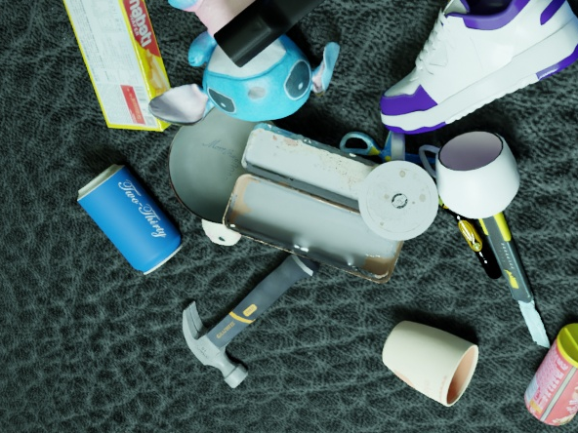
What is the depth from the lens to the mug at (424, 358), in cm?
116.3
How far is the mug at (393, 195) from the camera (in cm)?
97.7
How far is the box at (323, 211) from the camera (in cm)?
106.3
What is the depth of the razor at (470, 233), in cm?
105.2
